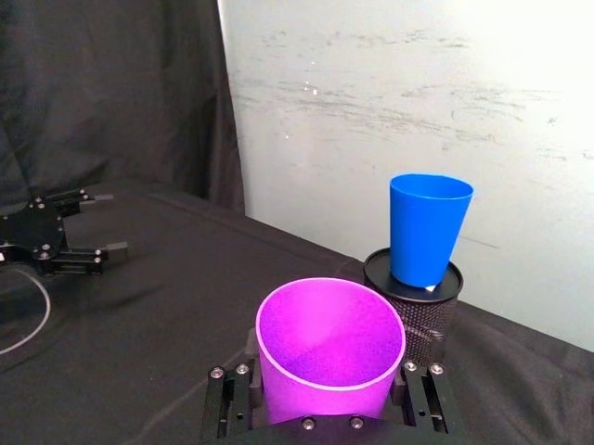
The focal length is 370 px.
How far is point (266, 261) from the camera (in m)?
0.52
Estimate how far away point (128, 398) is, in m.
0.31
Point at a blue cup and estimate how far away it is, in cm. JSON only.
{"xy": [428, 203], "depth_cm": 26.4}
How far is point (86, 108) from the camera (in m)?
0.74
